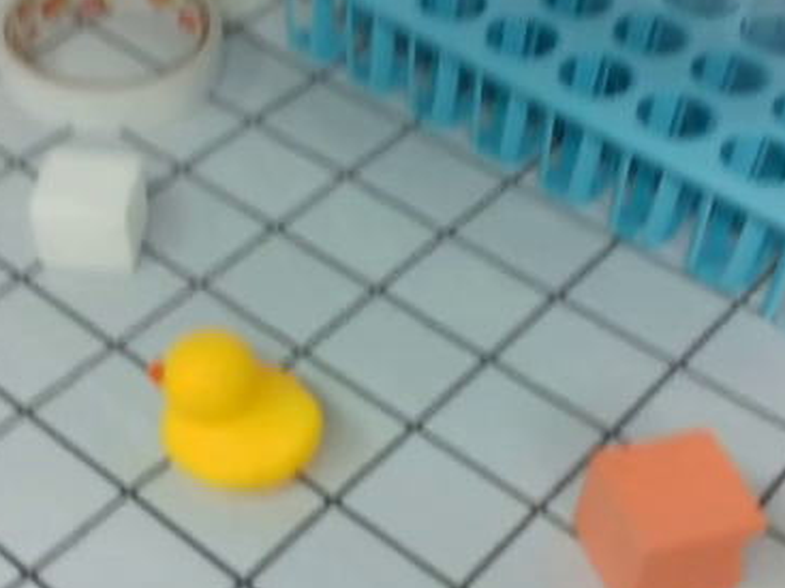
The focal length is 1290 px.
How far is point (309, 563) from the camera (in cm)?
38.1
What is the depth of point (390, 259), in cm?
46.3
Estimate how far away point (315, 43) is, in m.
0.537
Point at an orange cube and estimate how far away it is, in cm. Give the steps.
Pixel: (666, 518)
Edge pixels: (579, 542), (756, 498)
Apparent span = sqrt((756 - 579)^2 + (542 - 498)^2) = 182 px
Actual span ≈ 5.1 cm
Distance = focal length * actual span / apparent span = 1290 * 5.1 / 182 = 36.1 cm
